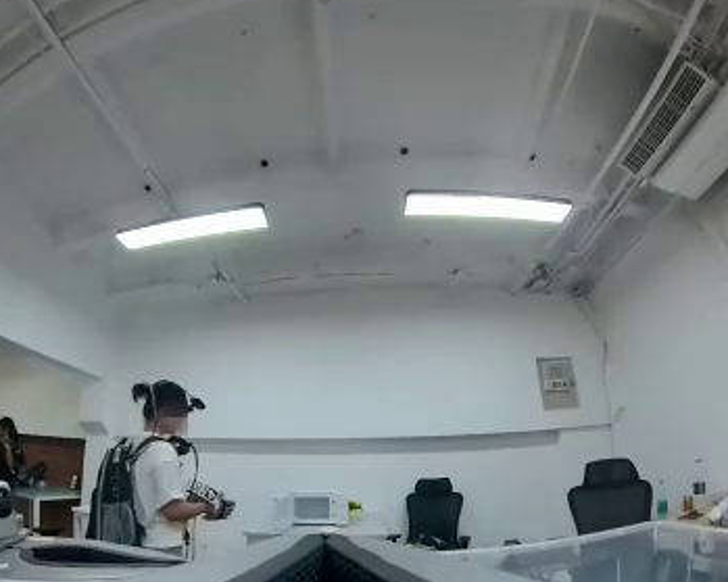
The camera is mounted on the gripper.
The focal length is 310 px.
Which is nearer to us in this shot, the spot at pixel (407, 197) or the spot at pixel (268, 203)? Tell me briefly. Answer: Should be the spot at pixel (407, 197).
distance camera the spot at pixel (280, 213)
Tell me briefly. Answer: About 2.85 m from the camera.
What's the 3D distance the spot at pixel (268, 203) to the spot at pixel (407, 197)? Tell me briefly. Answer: Somewhere around 1.30 m.
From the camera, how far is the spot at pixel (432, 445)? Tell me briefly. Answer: It's 2.74 m away.
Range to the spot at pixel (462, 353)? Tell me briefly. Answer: I'd say 3.14 m.
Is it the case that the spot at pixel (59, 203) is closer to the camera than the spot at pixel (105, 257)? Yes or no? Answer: yes
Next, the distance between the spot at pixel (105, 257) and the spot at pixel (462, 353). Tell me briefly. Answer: 3.92 m or so.
